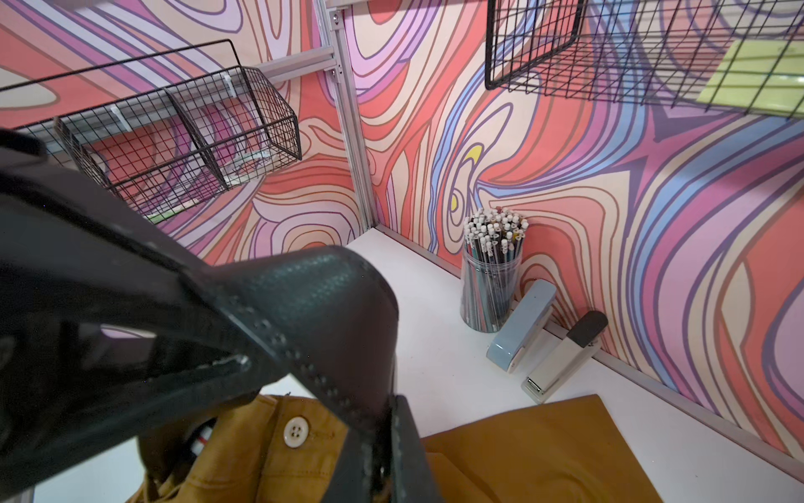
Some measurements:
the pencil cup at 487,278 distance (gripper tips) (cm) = 35.4
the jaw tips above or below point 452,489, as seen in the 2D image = above
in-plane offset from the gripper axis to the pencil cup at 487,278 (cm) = 14.4 to the right, then 13.2 down
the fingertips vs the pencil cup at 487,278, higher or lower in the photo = lower
